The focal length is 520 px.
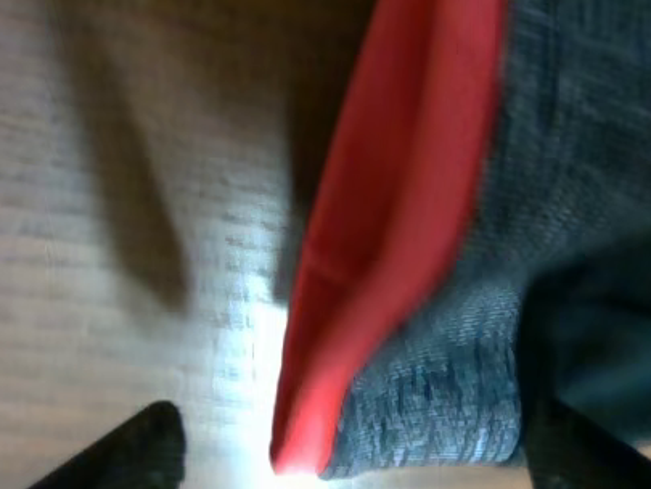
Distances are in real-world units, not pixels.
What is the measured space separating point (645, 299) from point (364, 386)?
7.0cm

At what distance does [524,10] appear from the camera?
8.7cm

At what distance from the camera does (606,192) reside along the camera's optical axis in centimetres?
10.2

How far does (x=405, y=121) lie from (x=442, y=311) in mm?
43

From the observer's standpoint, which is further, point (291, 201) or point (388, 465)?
point (388, 465)

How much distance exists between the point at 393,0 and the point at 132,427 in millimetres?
78

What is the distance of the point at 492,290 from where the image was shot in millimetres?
111

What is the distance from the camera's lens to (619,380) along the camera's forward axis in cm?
12.9

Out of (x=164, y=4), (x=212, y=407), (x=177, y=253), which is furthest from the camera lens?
(x=212, y=407)

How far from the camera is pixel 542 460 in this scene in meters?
0.087

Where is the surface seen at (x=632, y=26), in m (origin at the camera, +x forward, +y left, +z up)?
(0.090, -0.055, 0.039)

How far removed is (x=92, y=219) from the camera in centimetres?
10.0

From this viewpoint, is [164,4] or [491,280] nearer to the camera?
[164,4]

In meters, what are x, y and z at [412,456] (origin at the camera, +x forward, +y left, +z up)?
(0.122, -0.021, -0.050)

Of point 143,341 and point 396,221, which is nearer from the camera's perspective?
point 396,221

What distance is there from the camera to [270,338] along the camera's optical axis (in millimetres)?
117

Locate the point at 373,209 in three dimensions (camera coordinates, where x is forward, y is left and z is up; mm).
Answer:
(95, -9, 6)

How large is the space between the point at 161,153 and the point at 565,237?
8.2 centimetres

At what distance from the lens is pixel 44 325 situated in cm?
11.1

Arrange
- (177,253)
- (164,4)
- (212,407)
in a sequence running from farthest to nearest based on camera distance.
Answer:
(212,407) > (177,253) > (164,4)

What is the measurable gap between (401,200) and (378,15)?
0.031 metres

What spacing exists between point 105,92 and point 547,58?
0.077 metres

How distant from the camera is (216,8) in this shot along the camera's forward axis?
8.5 centimetres
